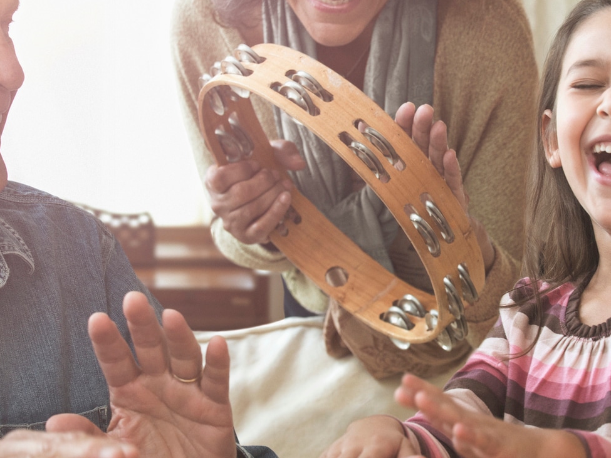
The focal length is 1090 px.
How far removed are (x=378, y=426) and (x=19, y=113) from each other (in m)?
1.50

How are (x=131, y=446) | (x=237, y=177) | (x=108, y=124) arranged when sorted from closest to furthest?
1. (x=131, y=446)
2. (x=237, y=177)
3. (x=108, y=124)

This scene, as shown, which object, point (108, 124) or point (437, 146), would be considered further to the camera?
point (108, 124)

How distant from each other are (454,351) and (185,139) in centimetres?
64

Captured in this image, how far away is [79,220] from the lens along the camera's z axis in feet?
4.17

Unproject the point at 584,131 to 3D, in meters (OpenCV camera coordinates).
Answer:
(0.28, -0.10, 1.10)

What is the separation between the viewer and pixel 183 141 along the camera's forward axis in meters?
1.88

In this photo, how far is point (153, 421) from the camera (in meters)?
1.01

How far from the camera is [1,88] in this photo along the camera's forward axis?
1.08 m

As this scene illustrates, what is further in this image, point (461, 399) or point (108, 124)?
point (108, 124)

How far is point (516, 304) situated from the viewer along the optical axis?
1192 mm

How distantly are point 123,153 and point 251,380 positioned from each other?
0.69 m

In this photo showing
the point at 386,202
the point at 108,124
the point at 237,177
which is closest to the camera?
the point at 386,202

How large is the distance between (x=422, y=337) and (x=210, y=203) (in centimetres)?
34

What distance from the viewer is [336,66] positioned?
1330mm

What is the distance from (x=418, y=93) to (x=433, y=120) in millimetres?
225

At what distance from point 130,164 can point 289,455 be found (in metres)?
0.78

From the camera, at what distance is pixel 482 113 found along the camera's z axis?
1.39 meters

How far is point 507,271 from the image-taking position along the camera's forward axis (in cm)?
133

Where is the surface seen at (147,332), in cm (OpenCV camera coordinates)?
(-14, 9, 96)

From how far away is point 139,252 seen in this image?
2138 millimetres

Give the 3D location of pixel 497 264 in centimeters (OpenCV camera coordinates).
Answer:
(24, 4, 133)

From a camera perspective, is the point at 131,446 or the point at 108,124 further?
the point at 108,124
